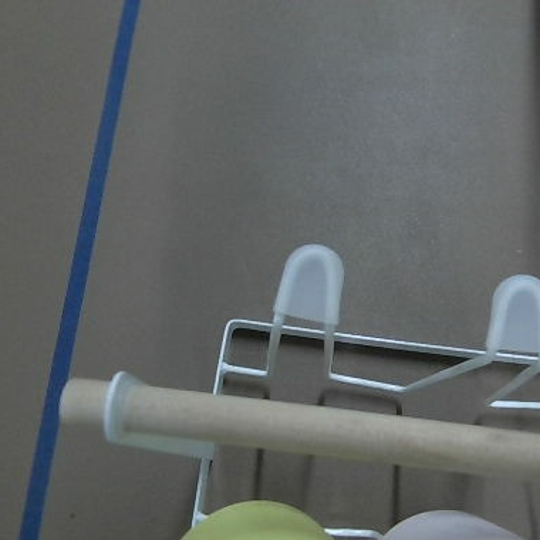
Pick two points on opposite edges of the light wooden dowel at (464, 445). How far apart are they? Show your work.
Real span ≈ 1.3 cm
Endpoints: (461, 473), (467, 425)
Span in pixels = √((467 − 461)² + (473 − 425)²) = 48 px
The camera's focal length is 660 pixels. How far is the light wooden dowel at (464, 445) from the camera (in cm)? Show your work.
Distance = focal length × real span ÷ span in pixels = 660 × 1.3 ÷ 48 = 17.9 cm
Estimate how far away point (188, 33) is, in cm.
40.6
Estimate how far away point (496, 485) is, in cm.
35.0
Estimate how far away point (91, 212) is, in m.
0.378
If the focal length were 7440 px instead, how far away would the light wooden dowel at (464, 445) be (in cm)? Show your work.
Distance = focal length × real span ÷ span in pixels = 7440 × 1.3 ÷ 48 = 201.5 cm
